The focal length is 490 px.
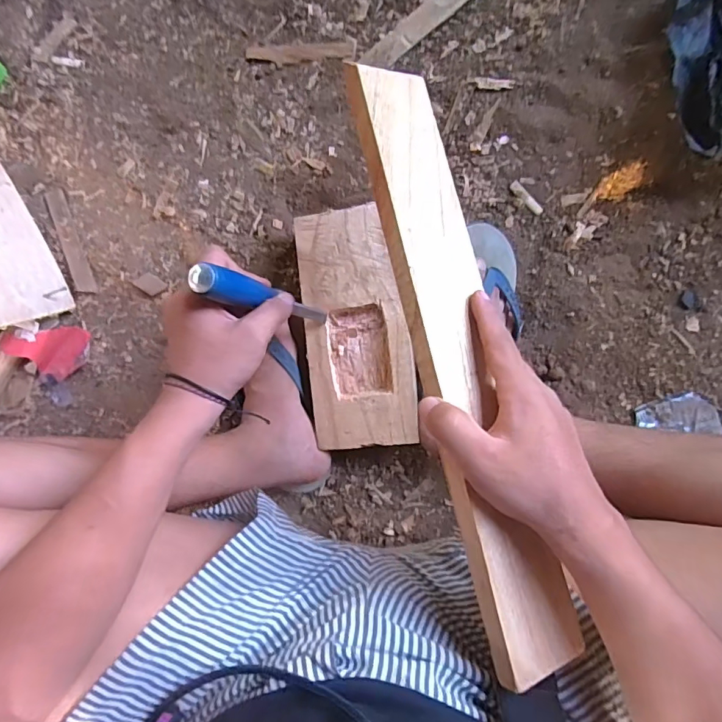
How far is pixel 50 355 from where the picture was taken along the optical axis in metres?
0.60

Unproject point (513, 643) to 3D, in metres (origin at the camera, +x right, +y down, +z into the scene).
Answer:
(0.090, 0.167, 0.287)

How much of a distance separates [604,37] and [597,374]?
1.283 feet

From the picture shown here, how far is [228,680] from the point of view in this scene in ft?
1.08

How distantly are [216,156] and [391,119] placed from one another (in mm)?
334

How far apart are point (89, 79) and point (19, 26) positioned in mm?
106

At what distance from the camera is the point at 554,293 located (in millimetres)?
585

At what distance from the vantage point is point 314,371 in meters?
0.55

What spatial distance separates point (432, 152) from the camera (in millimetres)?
358

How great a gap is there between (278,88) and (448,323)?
0.44 metres

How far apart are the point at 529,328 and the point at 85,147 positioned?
0.59m

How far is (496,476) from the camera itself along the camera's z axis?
27.7cm

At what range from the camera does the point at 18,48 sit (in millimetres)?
596

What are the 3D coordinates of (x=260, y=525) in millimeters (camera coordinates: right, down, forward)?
(-79, 130, 383)

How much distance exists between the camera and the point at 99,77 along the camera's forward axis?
0.60m

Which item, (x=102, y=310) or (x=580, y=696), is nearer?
(x=580, y=696)

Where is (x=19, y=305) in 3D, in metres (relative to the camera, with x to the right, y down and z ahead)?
(-0.376, -0.061, 0.534)

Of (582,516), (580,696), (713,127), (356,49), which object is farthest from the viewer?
(356,49)

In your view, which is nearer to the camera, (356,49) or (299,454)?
(299,454)

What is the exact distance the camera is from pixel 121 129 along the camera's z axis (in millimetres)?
600

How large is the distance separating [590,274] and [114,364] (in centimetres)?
60.0

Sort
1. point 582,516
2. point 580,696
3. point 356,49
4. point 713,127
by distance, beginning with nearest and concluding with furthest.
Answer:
1. point 582,516
2. point 580,696
3. point 713,127
4. point 356,49

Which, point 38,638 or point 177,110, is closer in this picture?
point 38,638
